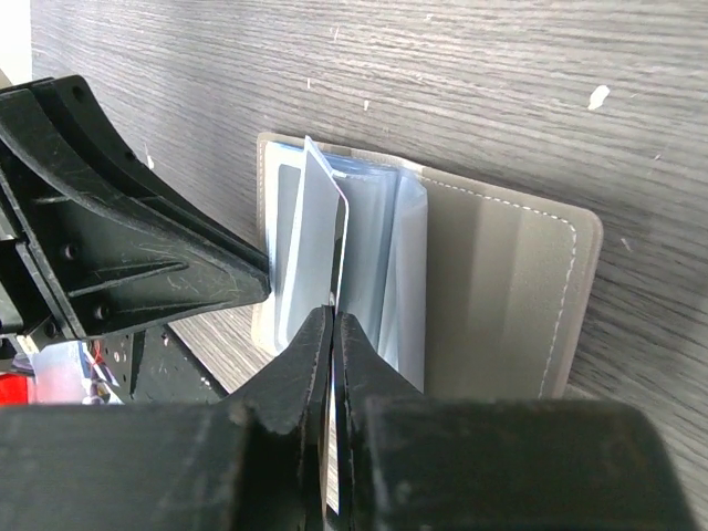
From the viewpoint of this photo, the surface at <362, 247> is 14.9 cm away.
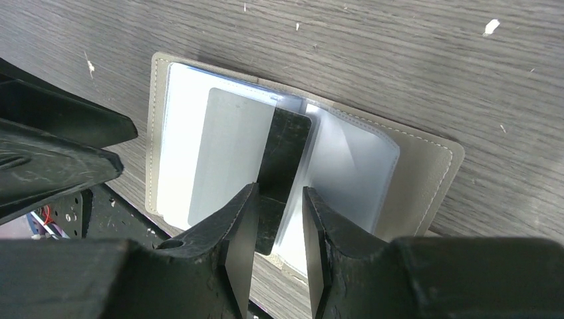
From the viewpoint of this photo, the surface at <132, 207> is 25.3 cm away.
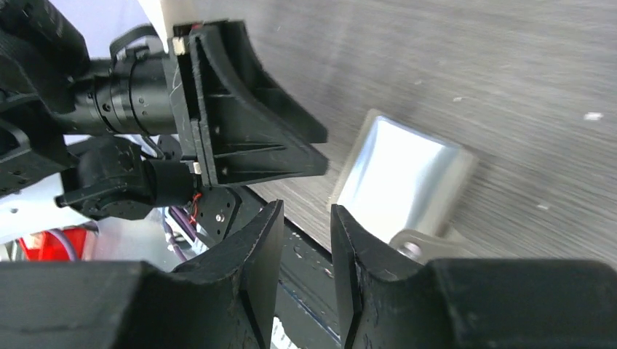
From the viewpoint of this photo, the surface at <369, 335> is 6.4 cm away.
